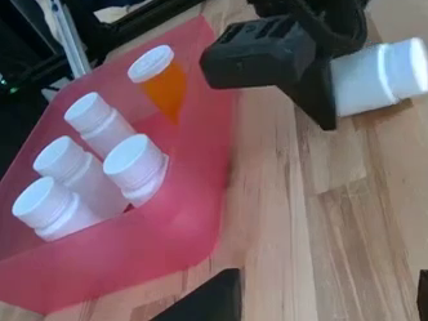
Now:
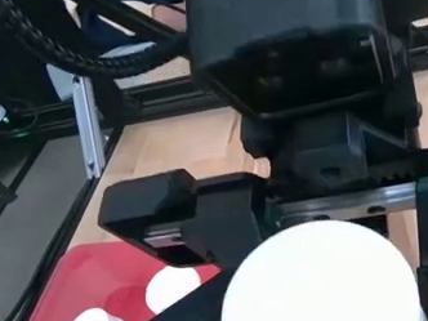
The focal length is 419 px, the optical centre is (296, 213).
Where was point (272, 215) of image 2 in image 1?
out of view
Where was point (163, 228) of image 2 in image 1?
out of view
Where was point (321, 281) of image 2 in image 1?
out of view
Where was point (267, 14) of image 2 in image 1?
out of view
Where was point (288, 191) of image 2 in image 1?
out of view
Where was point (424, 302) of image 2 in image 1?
on the gripper
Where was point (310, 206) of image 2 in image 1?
out of view
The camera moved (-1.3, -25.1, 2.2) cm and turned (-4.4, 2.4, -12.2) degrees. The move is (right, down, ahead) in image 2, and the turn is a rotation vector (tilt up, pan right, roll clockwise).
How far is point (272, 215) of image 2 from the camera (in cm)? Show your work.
Match in image 1: out of view, so can't triangulate
Depth by eye ≈ 15.1 cm
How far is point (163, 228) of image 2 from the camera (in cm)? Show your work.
Match in image 1: out of view, so can't triangulate
Depth by eye ≈ 15.9 cm
